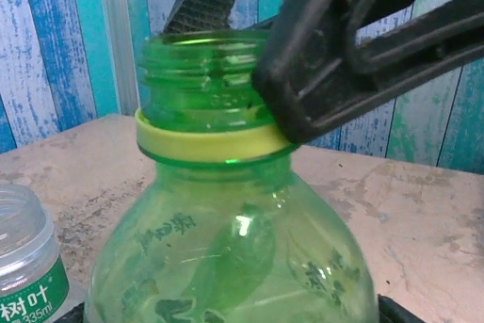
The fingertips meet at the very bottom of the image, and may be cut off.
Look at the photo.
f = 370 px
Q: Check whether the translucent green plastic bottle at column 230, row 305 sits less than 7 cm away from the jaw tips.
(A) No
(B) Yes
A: B
